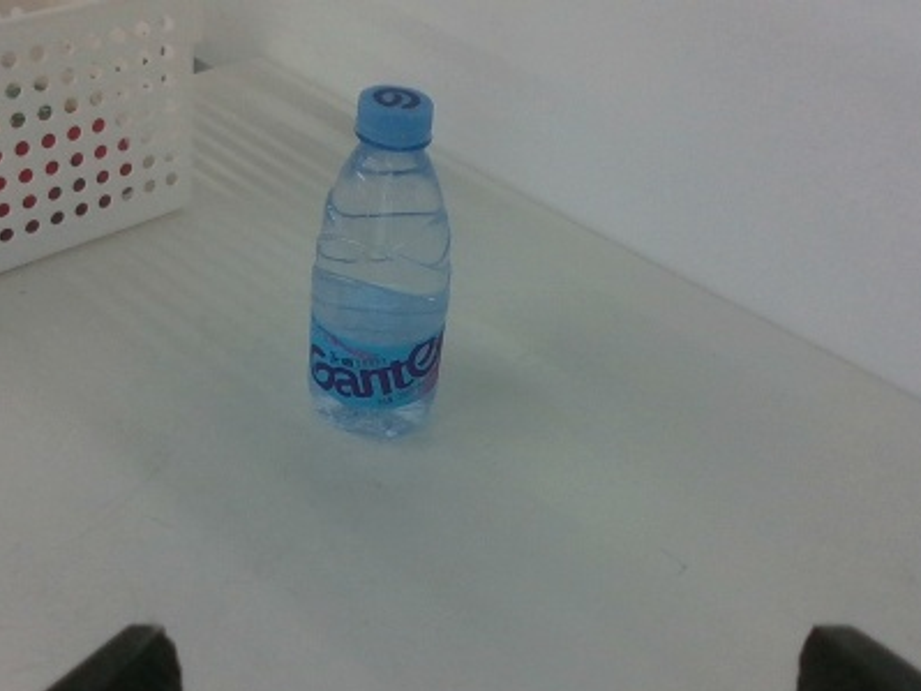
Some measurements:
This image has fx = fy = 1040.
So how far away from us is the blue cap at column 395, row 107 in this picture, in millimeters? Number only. 417
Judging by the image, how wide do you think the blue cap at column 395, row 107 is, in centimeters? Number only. 3.1
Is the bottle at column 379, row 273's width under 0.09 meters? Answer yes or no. yes
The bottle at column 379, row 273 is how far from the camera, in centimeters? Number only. 45.3
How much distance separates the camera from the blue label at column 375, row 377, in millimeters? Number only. 486
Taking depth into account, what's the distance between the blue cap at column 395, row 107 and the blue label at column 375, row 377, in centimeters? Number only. 12.6
